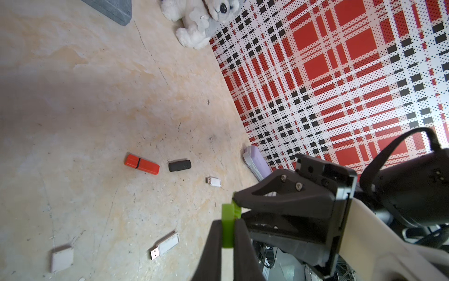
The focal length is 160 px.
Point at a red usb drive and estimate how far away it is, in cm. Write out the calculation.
Location: (134, 162)
Endpoints: (126, 159), (158, 170)
Size in pixels = √((158 − 126)² + (170 − 159)²) = 34 px
True size ≈ 5.5 cm
Distance from the camera = focal length × true size ÷ size in pixels = 160 × 5.5 ÷ 34 = 25.9 cm
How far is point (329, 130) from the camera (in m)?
0.650
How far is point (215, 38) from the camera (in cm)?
73.2
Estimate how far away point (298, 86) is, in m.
0.651
